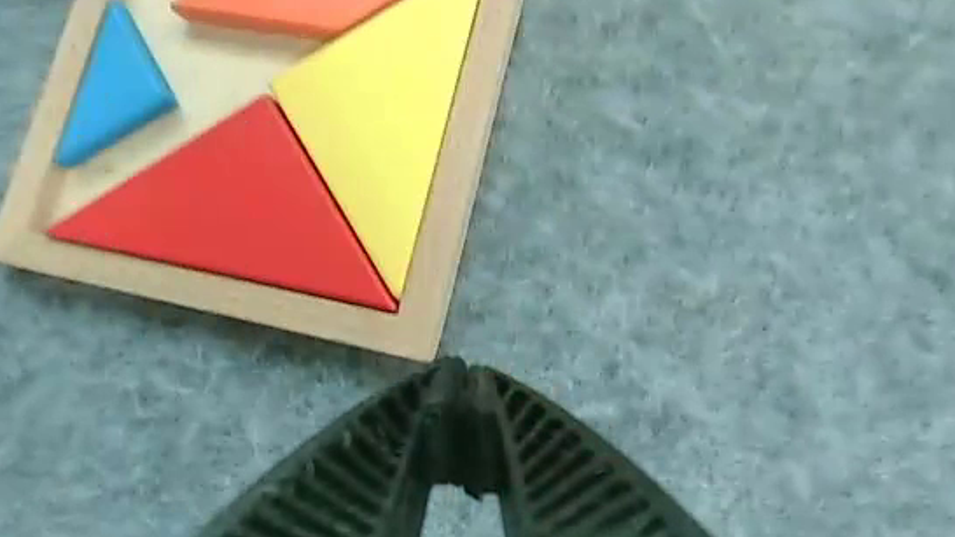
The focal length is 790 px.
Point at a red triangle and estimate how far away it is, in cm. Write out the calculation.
Location: (238, 205)
Opposite edges: (222, 273), (260, 97)
Size in pixels = sqrt((260 - 222)^2 + (273 - 97)^2) = 180 px
Actual size ≈ 4.6 cm
Depth = focal length * actual size / size in pixels = 790 * 4.6 / 180 = 20.2 cm
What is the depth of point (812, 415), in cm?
18.7
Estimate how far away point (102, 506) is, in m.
0.196
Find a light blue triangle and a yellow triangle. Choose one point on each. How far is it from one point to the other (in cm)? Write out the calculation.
Light blue triangle: at (125, 91), depth ≈ 21.1 cm
Yellow triangle: at (366, 102), depth ≈ 20.3 cm
Gap across the image ≈ 6.5 cm
Depth gap = 21.1 - 20.3 = 0.8 cm
Total distance = sqrt(gap across the image^2 + depth gap^2) = sqrt(6.5^2 + 0.8^2) = 6.5 cm
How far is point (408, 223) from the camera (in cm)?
19.6
